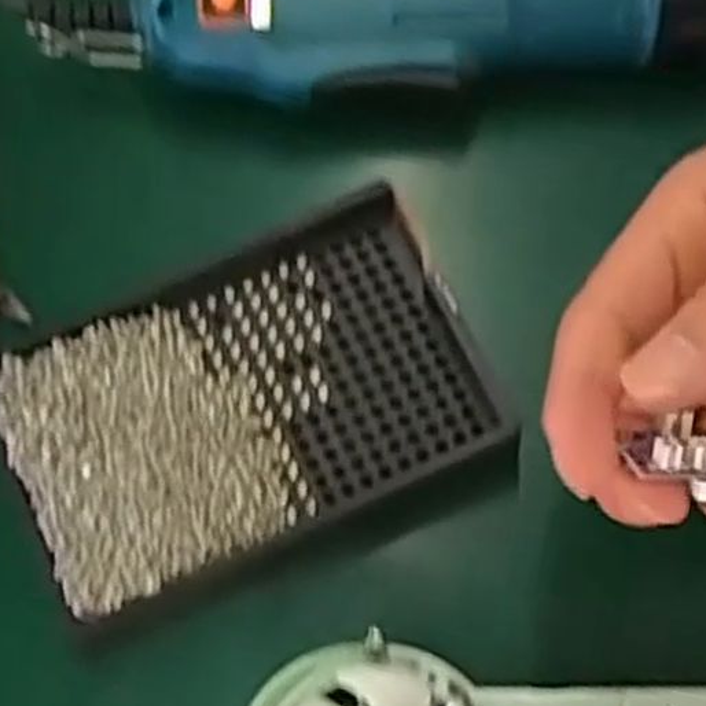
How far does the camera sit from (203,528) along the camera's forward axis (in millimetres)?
286

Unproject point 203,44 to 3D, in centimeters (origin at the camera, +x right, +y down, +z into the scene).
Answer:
(-4.5, -9.2, 34.7)

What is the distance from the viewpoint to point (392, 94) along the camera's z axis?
349mm

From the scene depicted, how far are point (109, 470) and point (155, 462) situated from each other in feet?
0.04

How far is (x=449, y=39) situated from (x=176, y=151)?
3.81 inches

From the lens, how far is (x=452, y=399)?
12.08 inches

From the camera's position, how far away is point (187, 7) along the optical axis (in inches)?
13.48

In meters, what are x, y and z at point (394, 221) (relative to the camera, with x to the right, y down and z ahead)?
(0.013, -0.038, 0.331)

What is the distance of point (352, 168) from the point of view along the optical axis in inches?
14.84

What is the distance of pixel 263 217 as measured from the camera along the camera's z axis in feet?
1.25

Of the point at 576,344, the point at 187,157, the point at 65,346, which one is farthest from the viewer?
the point at 187,157

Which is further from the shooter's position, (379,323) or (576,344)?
(379,323)

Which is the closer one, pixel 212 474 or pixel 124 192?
pixel 212 474

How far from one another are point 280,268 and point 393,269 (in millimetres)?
34

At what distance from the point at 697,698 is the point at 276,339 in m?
0.15

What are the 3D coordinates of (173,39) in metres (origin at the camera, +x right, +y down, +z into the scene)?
(-0.054, -0.094, 0.348)

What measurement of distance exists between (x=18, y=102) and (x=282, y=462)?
0.16 m

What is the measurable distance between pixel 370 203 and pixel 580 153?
0.307 feet

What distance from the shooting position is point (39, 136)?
370mm

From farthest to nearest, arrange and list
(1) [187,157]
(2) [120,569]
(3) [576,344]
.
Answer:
(1) [187,157] → (2) [120,569] → (3) [576,344]

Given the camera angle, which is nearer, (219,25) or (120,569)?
(120,569)

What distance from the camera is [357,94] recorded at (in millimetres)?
349

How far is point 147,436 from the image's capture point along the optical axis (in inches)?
11.75
